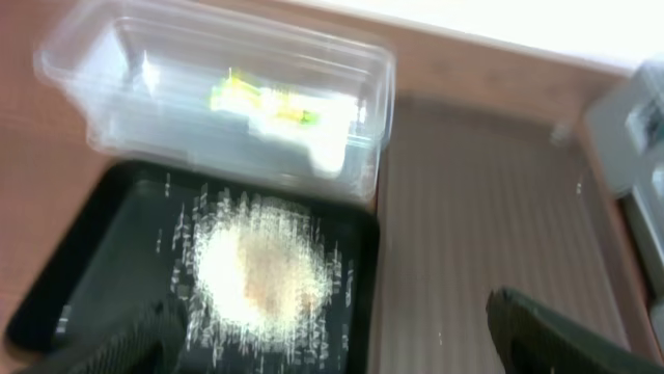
Taken left-right from the claw, the black tray at x=107, y=273 is located 20.6 cm left.
Measured from the camera, the black tray at x=107, y=273 is 30.4 cm away.
